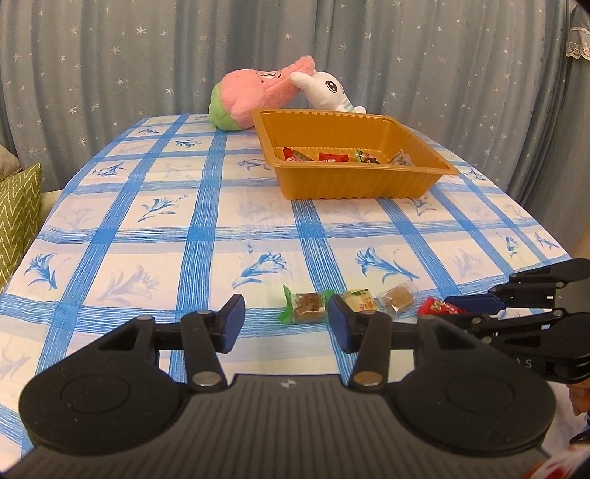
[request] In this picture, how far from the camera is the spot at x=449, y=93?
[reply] The camera is 0.746 m from the spot at x=449, y=93.
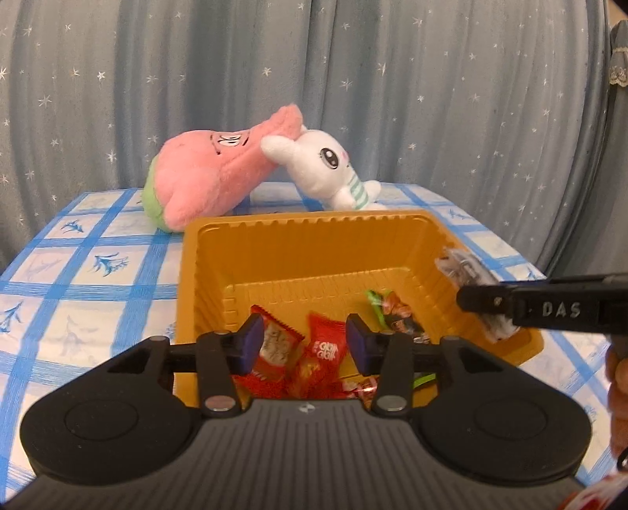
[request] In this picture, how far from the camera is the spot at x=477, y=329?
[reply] The camera is 0.231 m from the spot at x=477, y=329.
